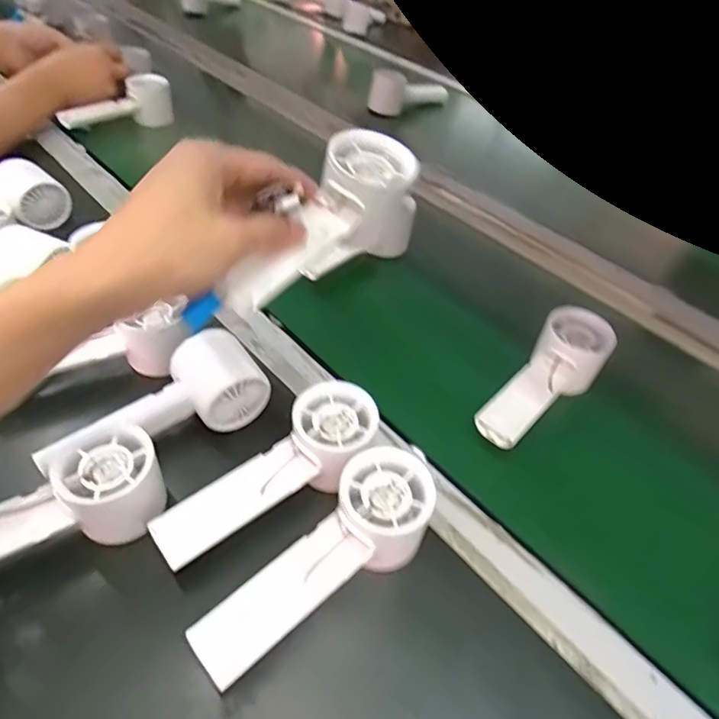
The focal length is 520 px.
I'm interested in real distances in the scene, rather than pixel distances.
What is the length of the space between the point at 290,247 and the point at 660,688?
0.335m

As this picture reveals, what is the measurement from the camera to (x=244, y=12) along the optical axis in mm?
1530

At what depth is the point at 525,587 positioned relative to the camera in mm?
336

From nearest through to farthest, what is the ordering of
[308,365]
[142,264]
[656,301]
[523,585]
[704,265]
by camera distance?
[142,264]
[523,585]
[308,365]
[656,301]
[704,265]

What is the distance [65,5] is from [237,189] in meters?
1.045

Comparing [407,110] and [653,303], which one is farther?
[407,110]

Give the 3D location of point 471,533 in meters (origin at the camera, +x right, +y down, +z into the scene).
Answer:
(0.077, 0.120, 0.358)

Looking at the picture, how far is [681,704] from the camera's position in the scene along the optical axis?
297 mm

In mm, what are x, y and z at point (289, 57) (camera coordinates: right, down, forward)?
(-190, -822, 1422)

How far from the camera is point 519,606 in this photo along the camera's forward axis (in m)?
0.331

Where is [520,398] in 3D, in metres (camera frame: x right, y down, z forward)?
(0.130, 0.031, 0.421)

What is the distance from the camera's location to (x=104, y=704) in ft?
1.636

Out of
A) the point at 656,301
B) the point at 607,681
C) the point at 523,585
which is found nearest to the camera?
the point at 607,681

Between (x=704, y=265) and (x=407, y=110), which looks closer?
(x=407, y=110)

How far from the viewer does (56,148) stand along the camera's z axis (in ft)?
2.396

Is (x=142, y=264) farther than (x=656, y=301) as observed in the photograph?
No

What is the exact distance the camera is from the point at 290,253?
30.7 centimetres

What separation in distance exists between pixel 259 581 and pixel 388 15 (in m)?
1.552

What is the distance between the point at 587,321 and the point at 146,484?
38.1 cm

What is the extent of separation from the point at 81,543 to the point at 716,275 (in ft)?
5.123

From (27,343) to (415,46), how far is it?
5.174ft

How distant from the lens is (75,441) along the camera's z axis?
0.327 meters

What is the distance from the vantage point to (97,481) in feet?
1.040
